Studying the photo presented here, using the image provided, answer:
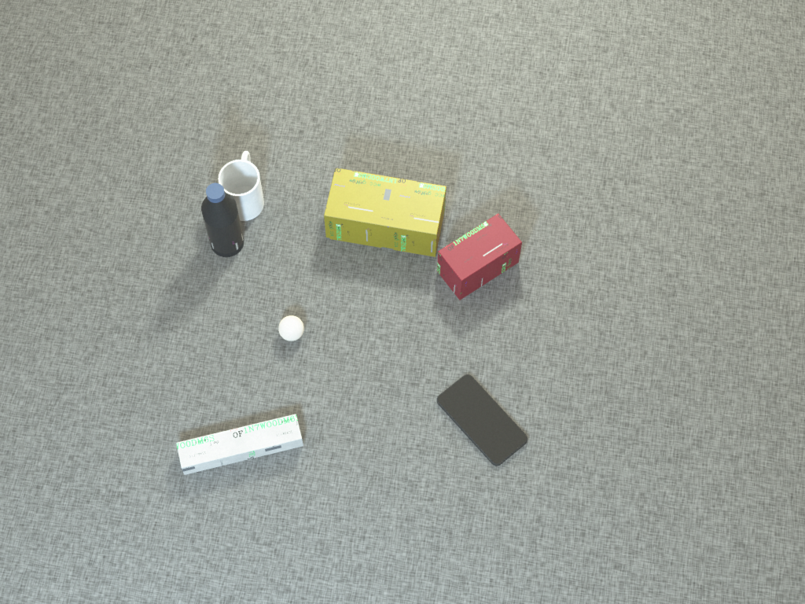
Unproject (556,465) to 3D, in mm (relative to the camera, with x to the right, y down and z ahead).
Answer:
(252, 267, 2335)

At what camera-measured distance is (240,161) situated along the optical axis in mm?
2465

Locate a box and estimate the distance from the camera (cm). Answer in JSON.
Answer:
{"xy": [384, 211], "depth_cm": 243.0}

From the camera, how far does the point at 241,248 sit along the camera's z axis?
2495 millimetres

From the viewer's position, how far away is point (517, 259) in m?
2.469

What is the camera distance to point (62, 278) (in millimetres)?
2472

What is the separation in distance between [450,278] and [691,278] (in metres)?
0.421

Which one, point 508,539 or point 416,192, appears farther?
point 416,192

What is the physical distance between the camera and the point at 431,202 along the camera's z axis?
2.438m

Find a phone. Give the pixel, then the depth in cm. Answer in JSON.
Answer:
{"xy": [482, 420], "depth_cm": 235.8}

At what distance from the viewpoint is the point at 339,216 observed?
2.426m

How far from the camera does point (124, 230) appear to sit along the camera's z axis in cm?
251.1

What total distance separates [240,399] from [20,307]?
0.419 m

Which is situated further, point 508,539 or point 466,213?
point 466,213

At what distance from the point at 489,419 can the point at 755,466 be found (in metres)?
0.441

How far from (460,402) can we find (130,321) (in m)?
0.580

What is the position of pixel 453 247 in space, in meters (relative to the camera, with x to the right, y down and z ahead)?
(0.087, -0.092, 2.410)

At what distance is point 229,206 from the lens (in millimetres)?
2365
